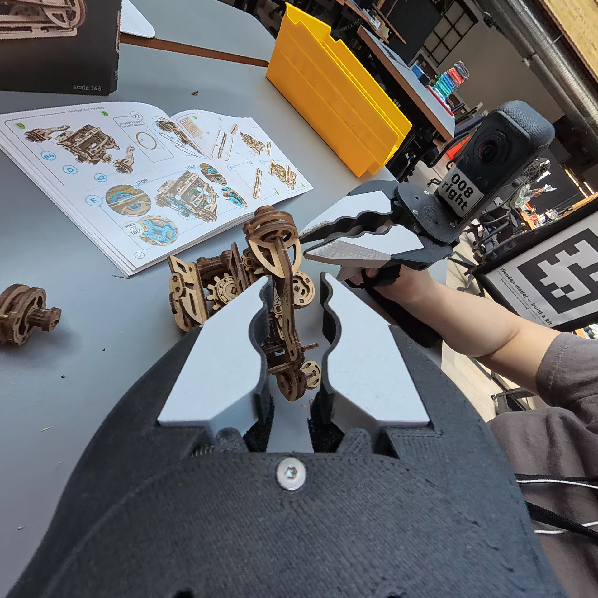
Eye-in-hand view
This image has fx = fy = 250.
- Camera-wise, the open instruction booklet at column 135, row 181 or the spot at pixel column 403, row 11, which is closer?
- Between the open instruction booklet at column 135, row 181 and the spot at pixel column 403, row 11, the one more in the foreground is the open instruction booklet at column 135, row 181.
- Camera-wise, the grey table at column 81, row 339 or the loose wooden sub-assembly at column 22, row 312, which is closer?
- Between the grey table at column 81, row 339 and the loose wooden sub-assembly at column 22, row 312, the one more in the foreground is the loose wooden sub-assembly.
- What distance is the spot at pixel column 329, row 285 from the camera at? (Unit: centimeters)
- From where the picture was taken, the spot at pixel column 329, row 285 is about 12.0 cm away.
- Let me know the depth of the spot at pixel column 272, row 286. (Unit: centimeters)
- Looking through the camera, the spot at pixel column 272, row 286 is about 13.3 cm away.
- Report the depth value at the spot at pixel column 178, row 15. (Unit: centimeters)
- Seen from the camera, the spot at pixel column 178, row 15 lies at a depth of 39.9 cm.
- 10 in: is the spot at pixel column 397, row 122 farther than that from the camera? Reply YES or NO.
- YES
